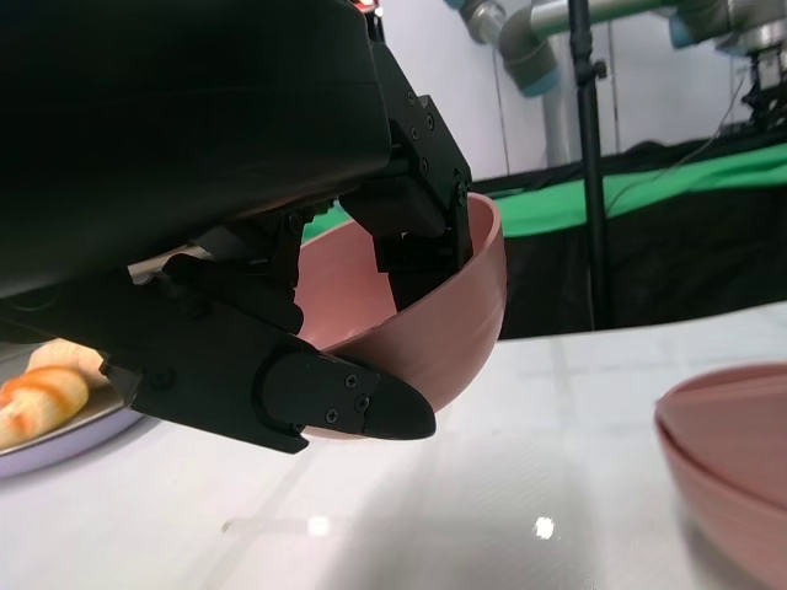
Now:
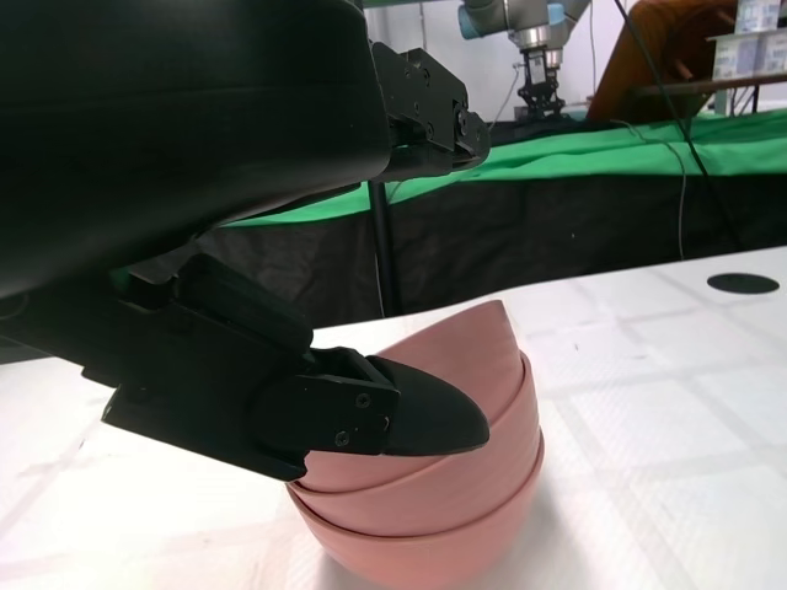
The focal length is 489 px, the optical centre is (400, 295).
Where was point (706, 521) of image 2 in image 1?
out of view
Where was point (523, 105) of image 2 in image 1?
[746, 114]
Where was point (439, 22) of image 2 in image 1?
[634, 40]
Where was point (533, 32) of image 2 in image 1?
[764, 30]
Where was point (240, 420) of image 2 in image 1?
on the gripper
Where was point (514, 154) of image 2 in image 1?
[759, 158]
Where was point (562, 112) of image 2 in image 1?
out of view
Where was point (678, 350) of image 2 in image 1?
out of view
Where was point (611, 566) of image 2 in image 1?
out of view
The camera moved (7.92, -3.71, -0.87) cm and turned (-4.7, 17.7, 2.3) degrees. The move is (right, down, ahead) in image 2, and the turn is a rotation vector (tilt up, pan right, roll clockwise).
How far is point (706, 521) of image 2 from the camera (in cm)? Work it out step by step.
Match in image 1: out of view, so can't triangulate
Depth ≈ 22.9 cm
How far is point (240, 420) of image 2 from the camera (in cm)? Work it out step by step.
Match in image 1: it moves with the camera, so can't triangulate
Depth ≈ 8.7 cm
